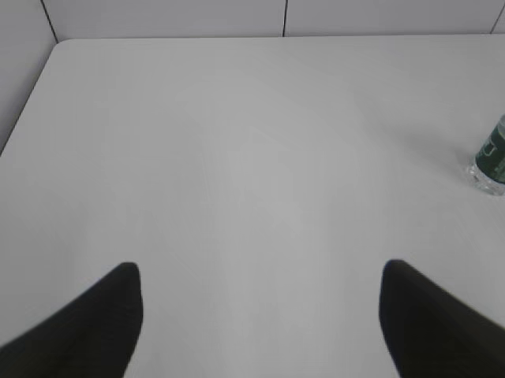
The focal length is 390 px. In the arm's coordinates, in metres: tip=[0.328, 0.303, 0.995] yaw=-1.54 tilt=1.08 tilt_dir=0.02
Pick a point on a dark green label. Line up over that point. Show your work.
Dark green label: pixel (490, 159)
Where the gripper would land: below the picture
Gap right in the picture ≈ 0.267 m
Gap up in the picture ≈ 0.254 m
Picture right, in the arm's axes = (cos(yaw), sin(yaw)) = (cos(-1.54), sin(-1.54)) = (0.031, -1.000)
Picture up, in the arm's axes = (-sin(yaw), cos(yaw)) = (1.000, 0.031)
Move = gap right × picture right + gap up × picture up = 0.267 × (0.031, -1.000) + 0.254 × (1.000, 0.031) = (0.262, -0.259) m
Goal = tip + move = (0.328, 0.303) + (0.262, -0.259) = (0.590, 0.044) m
Length of the move = √(0.262² + (-0.259)²) = 0.368 m
Lined up already (within 0.02 m)? 0.368 ≥ 0.02, so no
